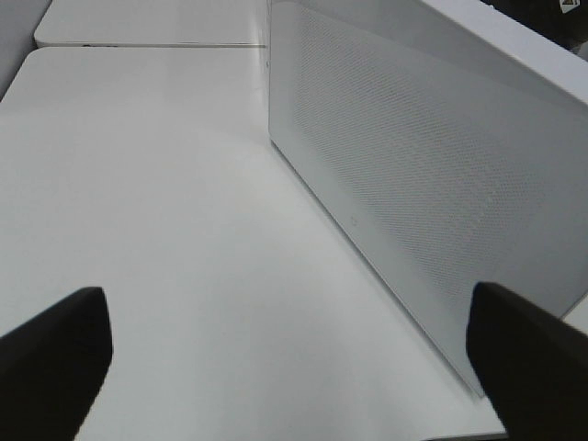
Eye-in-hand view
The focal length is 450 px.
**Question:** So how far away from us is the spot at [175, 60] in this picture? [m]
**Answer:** Approx. 0.648 meters

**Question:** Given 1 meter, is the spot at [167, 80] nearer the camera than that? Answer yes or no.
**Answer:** Yes

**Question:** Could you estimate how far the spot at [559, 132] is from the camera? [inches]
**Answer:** Approx. 8.2 inches

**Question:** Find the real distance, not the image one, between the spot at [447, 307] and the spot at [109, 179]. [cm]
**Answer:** Approx. 36.1 centimeters

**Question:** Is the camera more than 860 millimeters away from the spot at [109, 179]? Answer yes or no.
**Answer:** No

